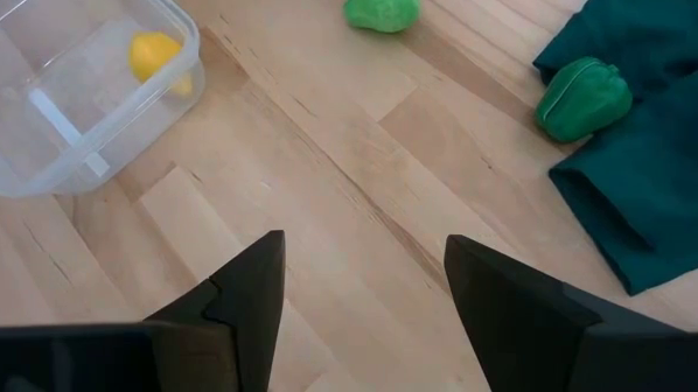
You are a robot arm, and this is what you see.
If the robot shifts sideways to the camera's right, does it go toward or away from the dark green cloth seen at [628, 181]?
toward
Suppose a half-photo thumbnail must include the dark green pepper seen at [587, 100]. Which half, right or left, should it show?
right
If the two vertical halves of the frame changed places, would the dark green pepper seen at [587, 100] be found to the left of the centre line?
yes
